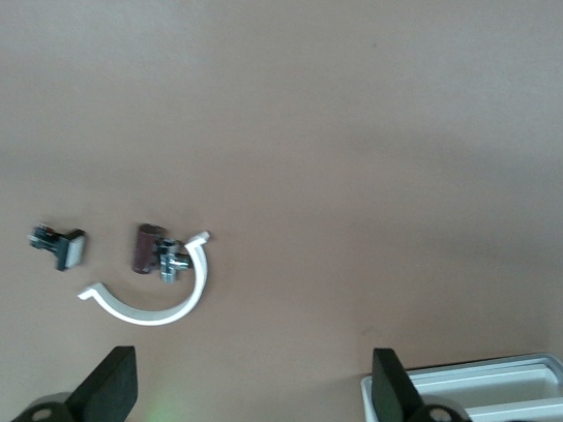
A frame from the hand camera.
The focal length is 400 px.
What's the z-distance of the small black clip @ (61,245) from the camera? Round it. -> The small black clip @ (61,245) sits about 51 cm away.
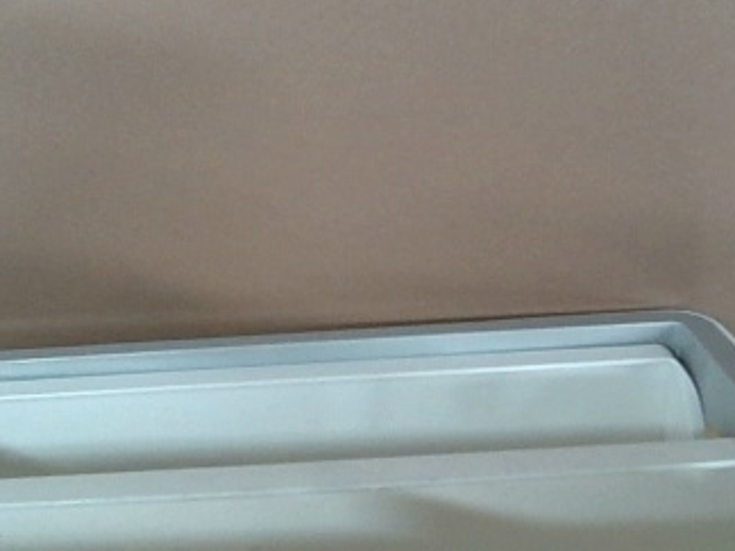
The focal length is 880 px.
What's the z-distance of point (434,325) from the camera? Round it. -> Point (434,325) sits about 30 cm away.
